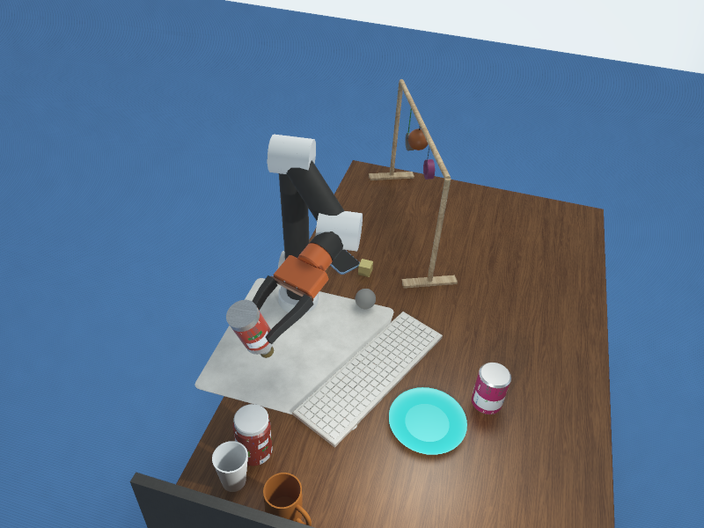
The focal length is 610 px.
Prompt: Depth estimate for the plate at pixel column 428, row 421, please. Measure in feet. Round it. Answer in JSON.
Response: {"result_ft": 5}

Prompt: How far apart are the plate at pixel column 428, row 421 and pixel column 482, row 256 in real space, point to point? Measure in feet. Round it. Answer in JSON.
Response: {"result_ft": 2}

Prompt: Between pixel column 325, row 203 and the cube at pixel column 365, row 267, which is at greater depth? Answer in JSON.
Response: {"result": "cube at pixel column 365, row 267"}

Prompt: What distance is pixel column 382, row 169 from the camera at? Measure in feet. Round it. Answer in JSON.
Response: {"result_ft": 7}

Prompt: When you look at this photo, can you tell me which of the two, the mug at pixel column 285, row 495 or pixel column 155, row 368, is positioned farther away from the camera that took it? Answer in JSON.
Response: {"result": "pixel column 155, row 368"}

